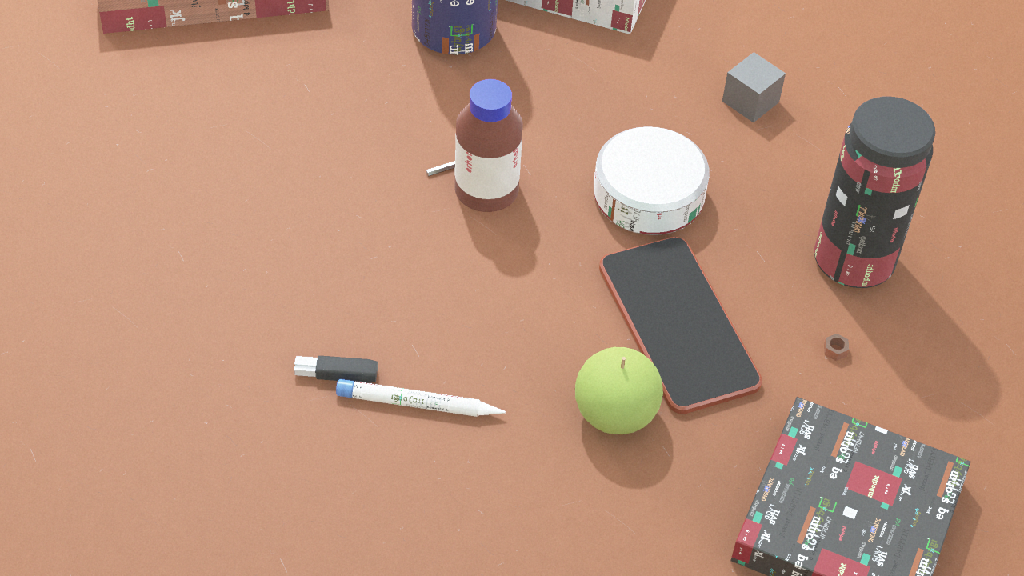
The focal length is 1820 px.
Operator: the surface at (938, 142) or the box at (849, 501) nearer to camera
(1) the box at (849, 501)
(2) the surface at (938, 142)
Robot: 1
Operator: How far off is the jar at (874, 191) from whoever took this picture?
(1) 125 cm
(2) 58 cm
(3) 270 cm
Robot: 1
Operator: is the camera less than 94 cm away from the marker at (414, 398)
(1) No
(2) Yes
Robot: 1
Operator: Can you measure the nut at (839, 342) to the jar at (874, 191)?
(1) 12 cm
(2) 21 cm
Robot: 1
